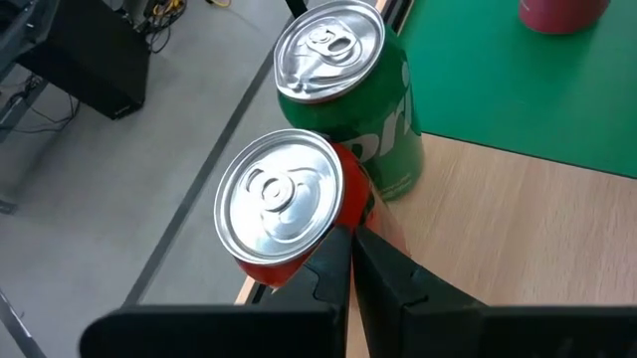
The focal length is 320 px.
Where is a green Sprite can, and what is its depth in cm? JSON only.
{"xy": [341, 69], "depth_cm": 12.8}
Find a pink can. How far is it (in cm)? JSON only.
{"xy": [553, 16], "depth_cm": 26.5}
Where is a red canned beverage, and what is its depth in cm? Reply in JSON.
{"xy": [297, 189], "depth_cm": 11.4}
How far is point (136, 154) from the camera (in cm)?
179.7
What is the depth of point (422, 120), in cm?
29.5
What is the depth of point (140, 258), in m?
1.484
